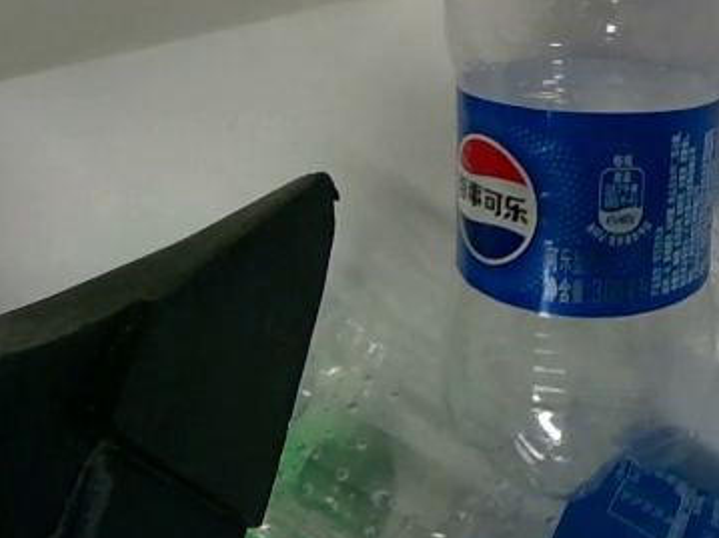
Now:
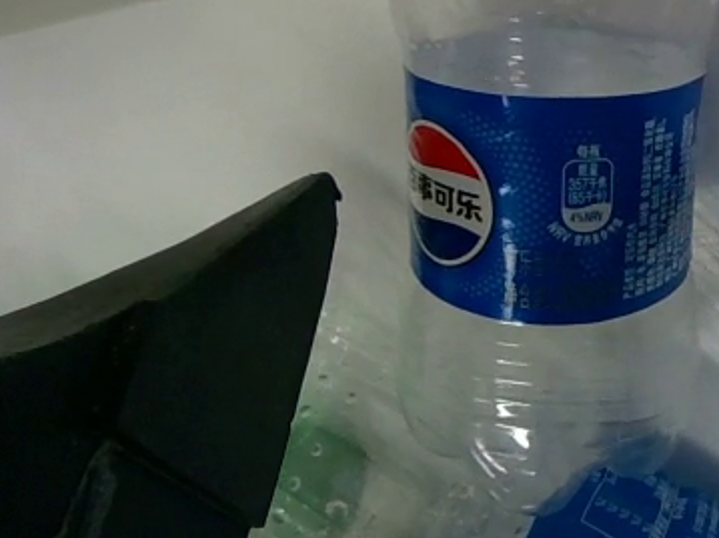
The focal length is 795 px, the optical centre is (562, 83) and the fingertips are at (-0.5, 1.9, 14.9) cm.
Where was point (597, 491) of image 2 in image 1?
[623, 484]
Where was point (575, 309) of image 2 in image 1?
[608, 303]
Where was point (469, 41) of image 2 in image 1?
[517, 63]
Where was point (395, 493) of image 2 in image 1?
[435, 485]
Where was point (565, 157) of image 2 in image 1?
[602, 165]
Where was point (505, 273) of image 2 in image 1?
[547, 269]
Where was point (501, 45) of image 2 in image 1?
[545, 66]
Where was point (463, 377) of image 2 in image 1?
[505, 366]
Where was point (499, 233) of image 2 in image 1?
[542, 233]
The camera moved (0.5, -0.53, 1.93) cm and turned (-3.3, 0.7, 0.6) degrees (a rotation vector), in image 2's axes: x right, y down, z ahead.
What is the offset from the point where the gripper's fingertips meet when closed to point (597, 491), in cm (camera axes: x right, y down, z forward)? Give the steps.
In image 1: (623, 484)
Lens distortion: small
With the camera's turn undone = (623, 484) rotated by (3.3, -0.7, -0.6) degrees = (616, 427)
Parallax in y = 427 − 491 = -64 px
Pixels from centre = 427 − 83 = 344 px
Depth = (focal length × move down − pixels from centre × move ahead) ÷ parallax = (795 × (-0.53) − 344 × 1.93) ÷ (-64) = (-421.35 − 663.92) ÷ (-64) = -1085.27 ÷ (-64) = 17.0 cm
Right of the camera = (x − centre x) × depth ÷ focal length = (597 − 562) × 17.0 ÷ 795 = 0.7 cm
Down from the camera = (y − centre y) × depth ÷ focal length = (491 − 83) × 17.0 ÷ 795 = 8.7 cm
From the fingertips = (right, down, depth) − fingertips = (0.7, 8.7, 17.0) − (-0.5, 1.9, 14.9) = (1.2, 6.8, 2.1) cm
If I closed now, would that point be between the fingertips? no
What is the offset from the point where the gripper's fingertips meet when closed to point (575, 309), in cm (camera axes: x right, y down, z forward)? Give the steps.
In image 1: (608, 303)
Lens distortion: small
With the camera's turn undone = (608, 303) rotated by (3.3, -0.7, -0.6) degrees = (600, 254)
Parallax in y = 254 − 309 = -55 px
Pixels from centre = 254 − 83 = 171 px
Depth = (focal length × move down − pixels from centre × move ahead) ÷ parallax = (795 × (-0.53) − 171 × 1.93) ÷ (-55) = (-421.35 − 330.03) ÷ (-55) = -751.38 ÷ (-55) = 13.7 cm
Right of the camera = (x − centre x) × depth ÷ focal length = (575 − 562) × 13.7 ÷ 795 = 0.2 cm
Down from the camera = (y − centre y) × depth ÷ focal length = (309 − 83) × 13.7 ÷ 795 = 3.9 cm
From the fingertips = (right, down, depth) − fingertips = (0.2, 3.9, 13.7) − (-0.5, 1.9, 14.9) = (0.7, 2.0, -1.2) cm
If I closed now, would that point be between the fingertips? yes
